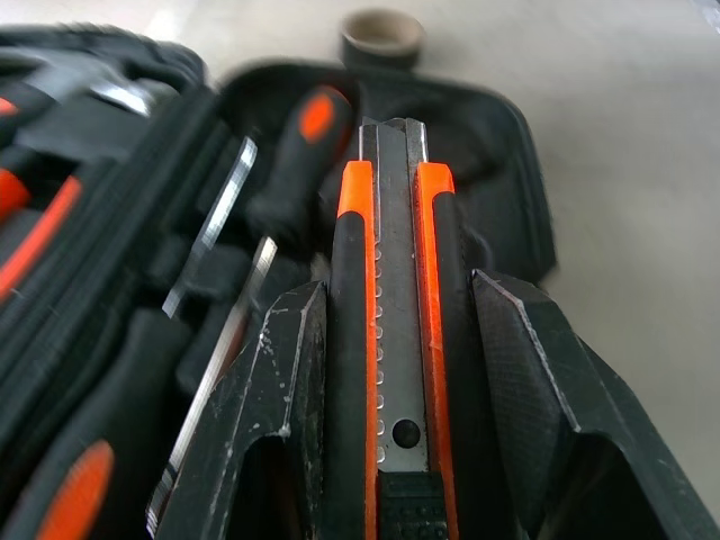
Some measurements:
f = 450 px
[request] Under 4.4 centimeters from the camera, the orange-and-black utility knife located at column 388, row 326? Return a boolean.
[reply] false
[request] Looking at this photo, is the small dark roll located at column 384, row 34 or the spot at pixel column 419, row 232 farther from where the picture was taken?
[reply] the small dark roll located at column 384, row 34
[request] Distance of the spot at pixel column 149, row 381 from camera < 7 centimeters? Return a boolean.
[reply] false
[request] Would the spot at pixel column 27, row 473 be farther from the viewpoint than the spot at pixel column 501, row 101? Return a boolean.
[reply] false
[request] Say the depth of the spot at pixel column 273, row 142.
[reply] 18.4 centimeters
